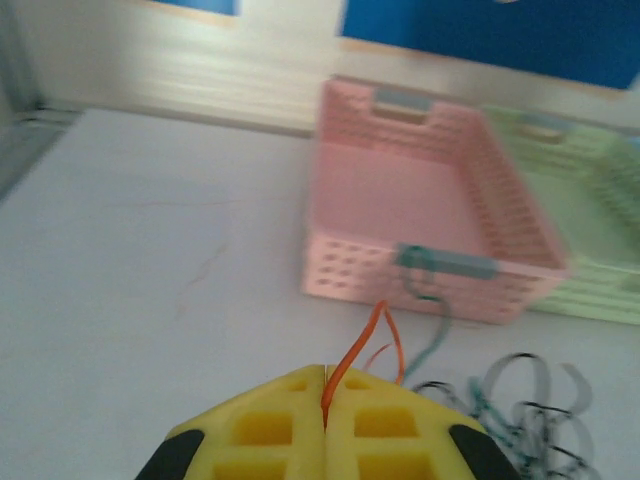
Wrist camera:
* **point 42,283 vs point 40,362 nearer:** Point 40,362.
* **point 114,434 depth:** 23.6 centimeters.
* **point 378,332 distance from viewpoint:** 32.6 centimeters.
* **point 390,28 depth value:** 47.9 centimeters.
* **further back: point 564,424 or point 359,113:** Point 359,113.
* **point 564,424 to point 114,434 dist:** 31.6 centimeters.
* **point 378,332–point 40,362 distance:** 24.4 centimeters.
